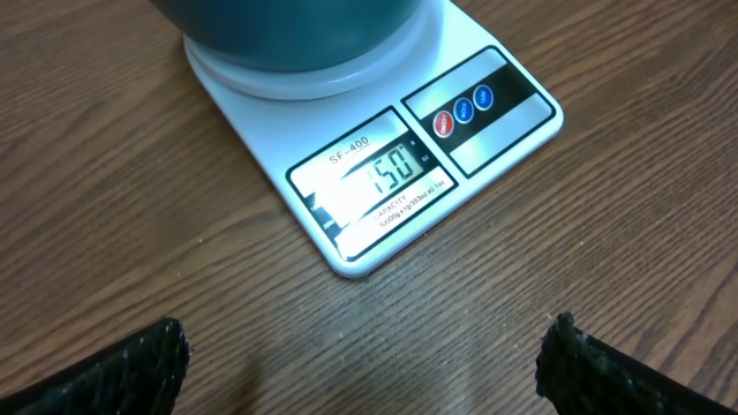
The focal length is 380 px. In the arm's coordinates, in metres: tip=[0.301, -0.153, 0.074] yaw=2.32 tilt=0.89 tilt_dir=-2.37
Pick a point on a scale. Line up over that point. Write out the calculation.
Scale: pixel (484, 115)
Where the gripper would land: (373, 358)
Error right in the image ~ 0.059 m
Error up in the image ~ 0.119 m
Image right, in the arm's axes = (cos(yaw), sin(yaw)) = (cos(2.32), sin(2.32)) = (-0.681, 0.732)
Image up, in the arm's axes = (-sin(yaw), cos(yaw)) = (-0.732, -0.681)
Move = error right * image right + error up * image up = 0.059 * (-0.681, 0.732) + 0.119 * (-0.732, -0.681) = (-0.127, -0.038) m
Goal = tip + move = (0.301, -0.153) + (-0.127, -0.038) = (0.174, -0.191) m
Length of the move = sqrt((-0.127)**2 + (-0.038)**2) = 0.133 m
Lined up to begin with (within 0.02 m)? 0.133 >= 0.02, so no
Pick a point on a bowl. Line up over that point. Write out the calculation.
Bowl: pixel (290, 24)
Where the gripper would land: (373, 358)
Error right in the image ~ -0.031 m
Error up in the image ~ 0.116 m
Image right, in the arm's axes = (cos(yaw), sin(yaw)) = (cos(2.32), sin(2.32)) = (-0.681, 0.732)
Image up, in the arm's axes = (-sin(yaw), cos(yaw)) = (-0.732, -0.681)
Move = error right * image right + error up * image up = -0.031 * (-0.681, 0.732) + 0.116 * (-0.732, -0.681) = (-0.064, -0.102) m
Goal = tip + move = (0.301, -0.153) + (-0.064, -0.102) = (0.237, -0.255) m
Length of the move = sqrt((-0.064)**2 + (-0.102)**2) = 0.120 m
Lined up to begin with (within 0.02 m)? 0.120 >= 0.02, so no
